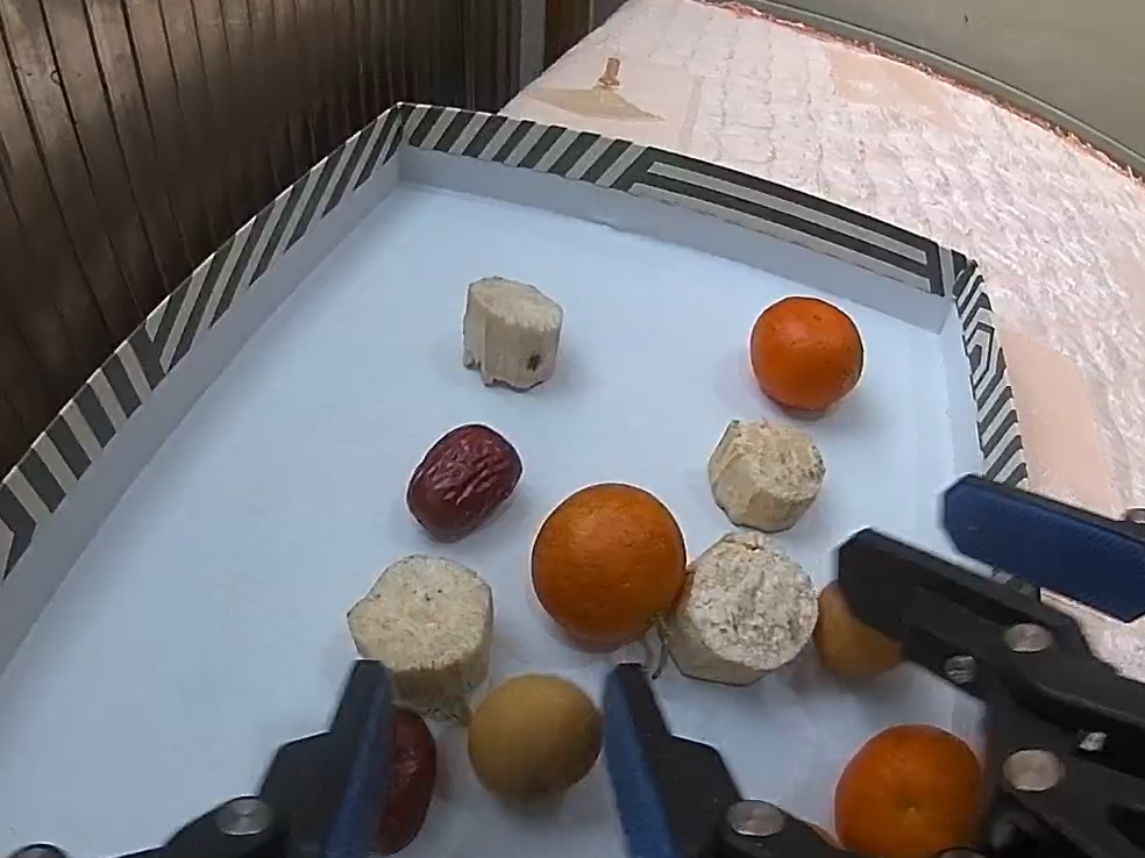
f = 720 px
Judging by the image, which way, down or up, should the round brown fruit at pixel (538,723) go to reach the red date at pixel (467,472)? Return JSON.
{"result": "up"}
Is the red date at pixel (467,472) less than 2.6 inches wide? Return JSON.
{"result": true}
